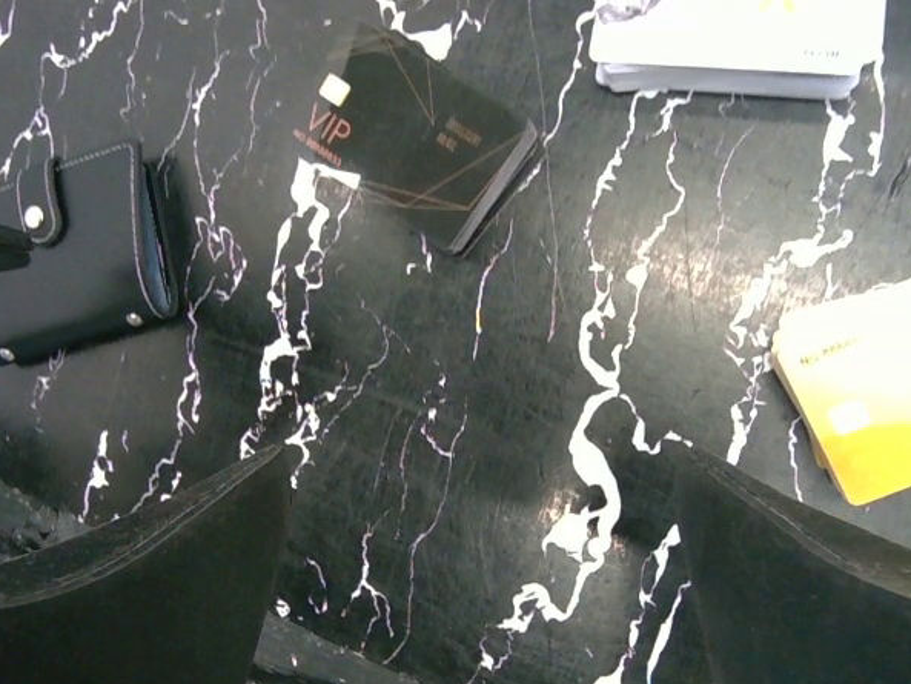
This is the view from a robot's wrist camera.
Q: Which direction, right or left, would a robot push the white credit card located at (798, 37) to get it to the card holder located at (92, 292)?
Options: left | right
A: left
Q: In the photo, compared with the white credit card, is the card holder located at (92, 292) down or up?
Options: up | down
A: down
